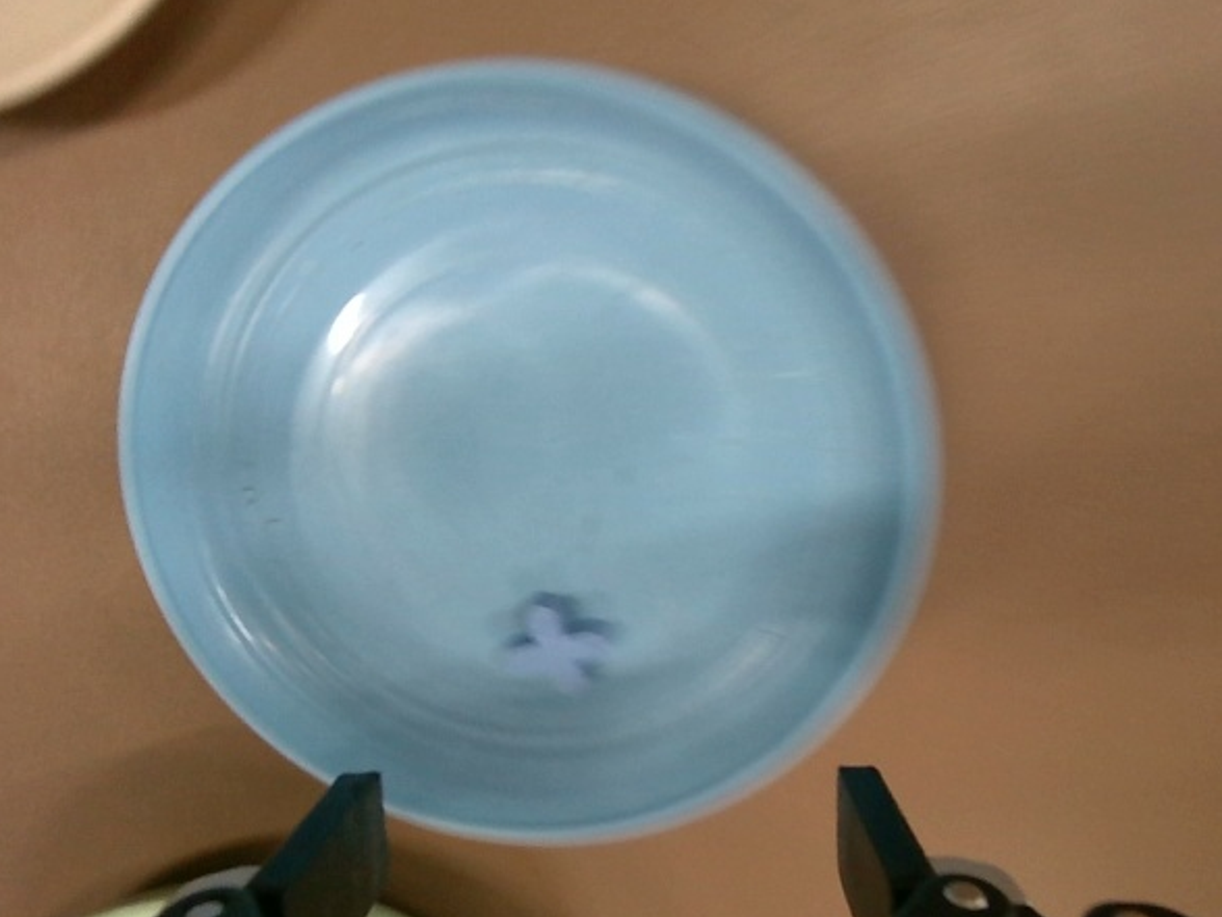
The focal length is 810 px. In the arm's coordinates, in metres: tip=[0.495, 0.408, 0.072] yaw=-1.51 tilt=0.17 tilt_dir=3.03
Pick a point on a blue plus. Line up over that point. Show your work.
Blue plus: pixel (555, 639)
Where the gripper would land: (630, 634)
Error right in the image ~ -0.021 m
Error up in the image ~ -0.002 m
Image right, in the arm's axes = (cos(yaw), sin(yaw)) = (cos(-1.51), sin(-1.51)) = (0.061, -0.998)
Image up, in the arm's axes = (-sin(yaw), cos(yaw)) = (0.998, 0.061)
Move = error right * image right + error up * image up = -0.021 * (0.061, -0.998) + (-0.002) * (0.998, 0.061) = (-0.003, 0.021) m
New position = tip + move = (0.495, 0.408) + (-0.003, 0.021) = (0.492, 0.429) m
Length of the move = sqrt((-0.003)**2 + 0.021**2) = 0.021 m
Lined up before the move (within 0.02 m)? 0.021 >= 0.02, so no
